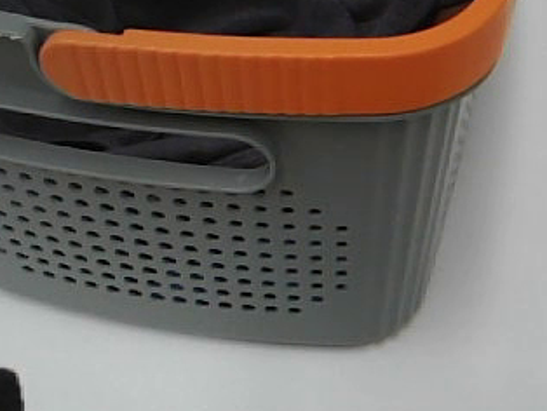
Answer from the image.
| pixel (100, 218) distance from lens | 34.9 cm. |
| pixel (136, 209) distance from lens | 34.3 cm. |
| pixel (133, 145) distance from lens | 36.3 cm. |
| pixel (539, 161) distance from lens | 48.0 cm. |
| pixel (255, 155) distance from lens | 32.8 cm. |
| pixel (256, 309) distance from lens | 38.3 cm. |
